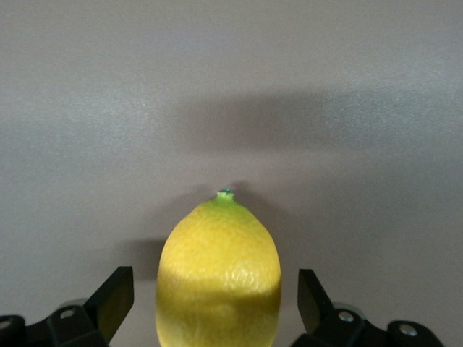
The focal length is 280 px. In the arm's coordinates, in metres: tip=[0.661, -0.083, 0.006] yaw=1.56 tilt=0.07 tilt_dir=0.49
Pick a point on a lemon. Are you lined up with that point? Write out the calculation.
Lemon: at (218, 275)
Going straight down, the gripper lands at: (216, 282)
Gap right in the picture ≈ 0.004 m
Gap up in the picture ≈ 0.027 m
Picture right, in the arm's axes = (cos(yaw), sin(yaw)) = (cos(1.56), sin(1.56)) = (0.011, 1.000)
Picture up, in the arm's axes = (-sin(yaw), cos(yaw)) = (-1.000, 0.011)
Move = gap right * picture right + gap up * picture up = 0.004 * (0.011, 1.000) + 0.027 * (-1.000, 0.011) = (-0.027, 0.004) m
Goal = tip + move = (0.661, -0.083) + (-0.027, 0.004) = (0.634, -0.079) m
Length of the move = sqrt((-0.027)^2 + 0.004^2) = 0.027 m
Lined up (within 0.02 m)? 0.027 >= 0.02, so no
